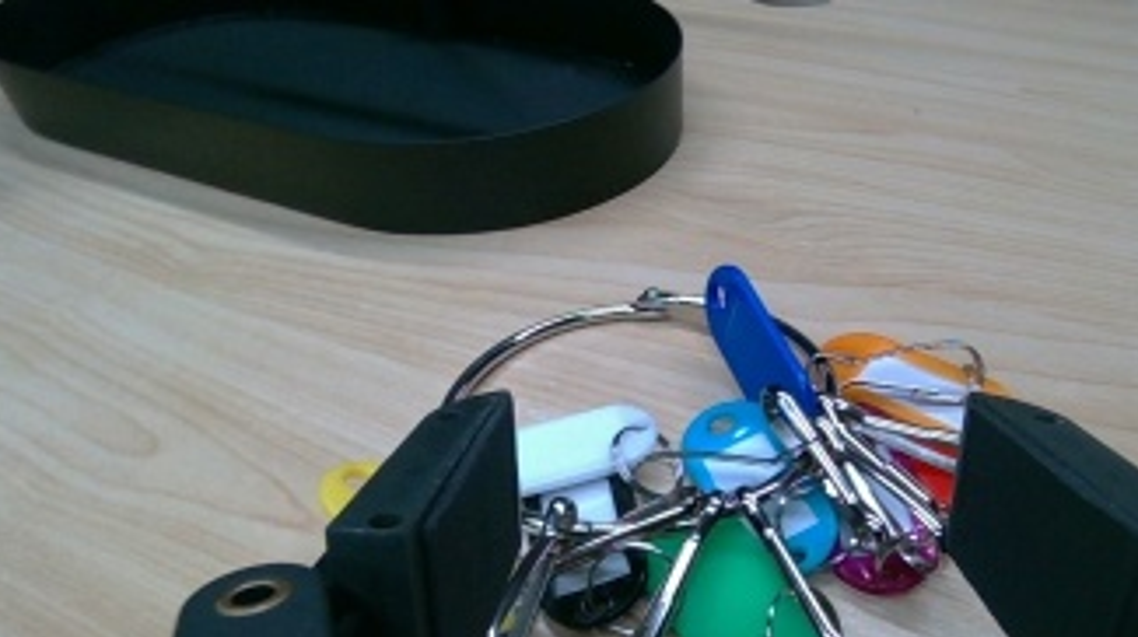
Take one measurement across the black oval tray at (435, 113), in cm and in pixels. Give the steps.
Real size ≈ 24.7 cm
Edges: (19, 115), (681, 115)
Apparent size = 681 - 19 = 662 px
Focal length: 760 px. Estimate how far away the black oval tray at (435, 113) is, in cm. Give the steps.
Distance = focal length * real size / apparent size = 760 * 24.7 / 662 = 28.4 cm
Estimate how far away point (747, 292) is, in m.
0.167
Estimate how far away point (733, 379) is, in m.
0.186
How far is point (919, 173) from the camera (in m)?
0.261
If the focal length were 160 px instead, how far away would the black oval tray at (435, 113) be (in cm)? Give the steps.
Distance = focal length * real size / apparent size = 160 * 24.7 / 662 = 6.0 cm
